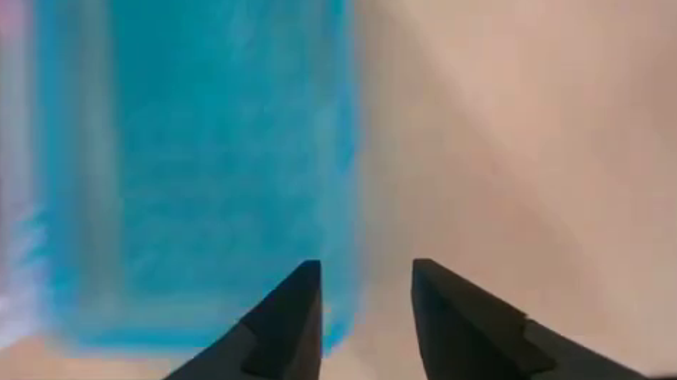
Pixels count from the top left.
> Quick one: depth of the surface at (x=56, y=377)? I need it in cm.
21.5 centimeters
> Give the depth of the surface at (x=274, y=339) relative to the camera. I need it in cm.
6.6 centimeters
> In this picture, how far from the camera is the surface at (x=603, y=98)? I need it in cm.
18.5 centimeters
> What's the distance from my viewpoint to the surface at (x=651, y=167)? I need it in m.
0.181 meters
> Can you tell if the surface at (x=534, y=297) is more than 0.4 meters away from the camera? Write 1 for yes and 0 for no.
0
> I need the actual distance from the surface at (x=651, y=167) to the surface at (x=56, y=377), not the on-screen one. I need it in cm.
27.7 centimeters
